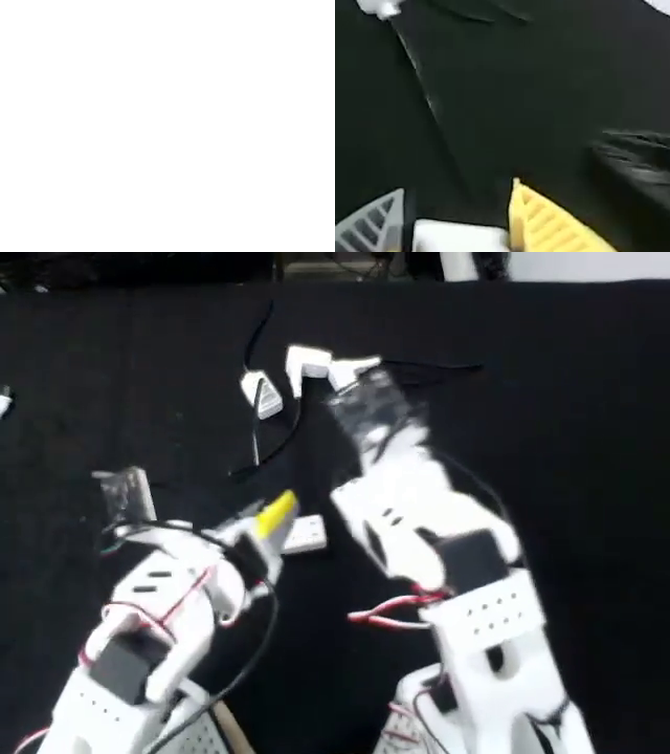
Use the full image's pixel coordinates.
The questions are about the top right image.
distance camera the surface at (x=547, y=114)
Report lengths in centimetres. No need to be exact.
Close to 41 cm.
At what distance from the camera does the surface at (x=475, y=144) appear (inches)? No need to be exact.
That's 13 in.
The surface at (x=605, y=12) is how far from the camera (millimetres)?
531 mm, roughly.
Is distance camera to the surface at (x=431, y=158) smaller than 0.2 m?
Nope.
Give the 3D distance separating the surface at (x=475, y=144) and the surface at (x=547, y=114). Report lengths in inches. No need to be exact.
They're about 3 in apart.
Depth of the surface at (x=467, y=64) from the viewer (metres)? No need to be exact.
Estimated at 0.36 m.
